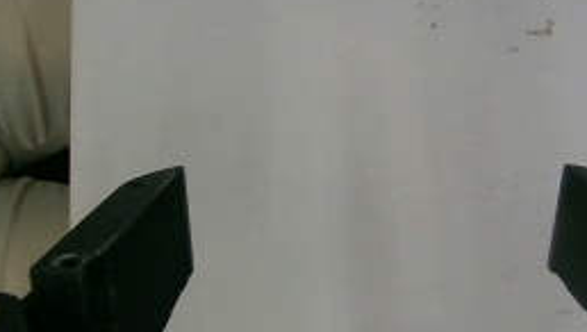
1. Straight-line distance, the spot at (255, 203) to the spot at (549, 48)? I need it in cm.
16.0
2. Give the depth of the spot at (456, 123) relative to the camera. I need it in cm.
22.9
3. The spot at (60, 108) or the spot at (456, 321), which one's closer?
spot at (456, 321)
